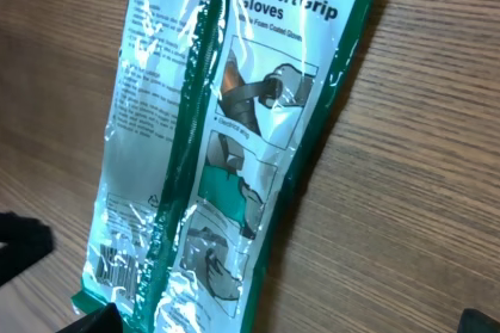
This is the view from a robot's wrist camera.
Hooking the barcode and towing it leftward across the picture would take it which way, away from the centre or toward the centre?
away from the centre
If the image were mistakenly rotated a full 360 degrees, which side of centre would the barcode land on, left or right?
left
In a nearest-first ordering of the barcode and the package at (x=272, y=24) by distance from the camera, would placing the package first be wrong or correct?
correct
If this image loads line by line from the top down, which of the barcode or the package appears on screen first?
the package
